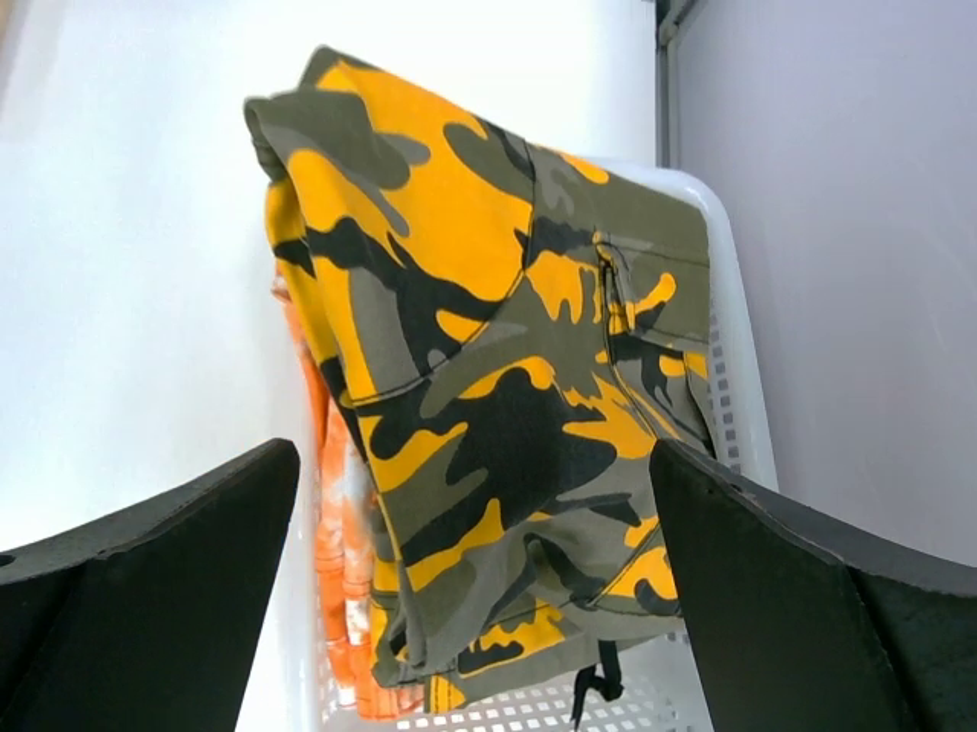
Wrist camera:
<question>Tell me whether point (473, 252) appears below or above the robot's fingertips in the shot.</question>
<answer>above</answer>
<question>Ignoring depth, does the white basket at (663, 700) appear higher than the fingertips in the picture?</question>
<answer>nope</answer>
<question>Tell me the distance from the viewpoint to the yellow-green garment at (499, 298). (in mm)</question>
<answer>231</answer>
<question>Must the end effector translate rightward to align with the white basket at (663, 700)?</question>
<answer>yep</answer>
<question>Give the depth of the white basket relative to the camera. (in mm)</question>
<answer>345</answer>
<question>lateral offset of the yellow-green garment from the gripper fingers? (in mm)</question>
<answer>right 8</answer>
